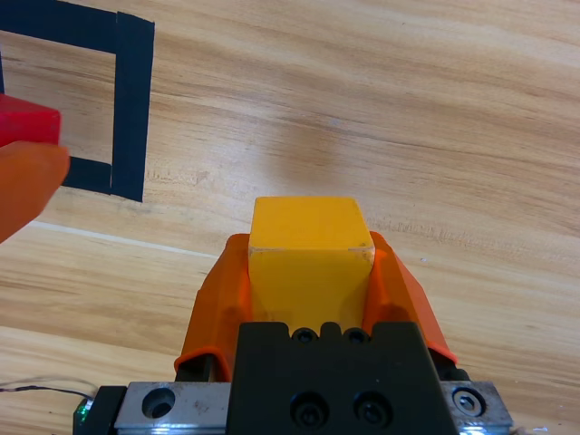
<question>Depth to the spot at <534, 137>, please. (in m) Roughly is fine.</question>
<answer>0.21</answer>
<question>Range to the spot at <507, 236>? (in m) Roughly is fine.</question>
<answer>0.23</answer>
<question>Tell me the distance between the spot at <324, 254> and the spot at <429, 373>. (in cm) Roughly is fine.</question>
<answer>5</answer>
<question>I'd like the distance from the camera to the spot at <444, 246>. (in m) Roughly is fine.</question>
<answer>0.23</answer>
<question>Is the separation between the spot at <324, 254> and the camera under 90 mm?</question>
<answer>no</answer>
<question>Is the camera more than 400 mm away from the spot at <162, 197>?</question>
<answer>no</answer>
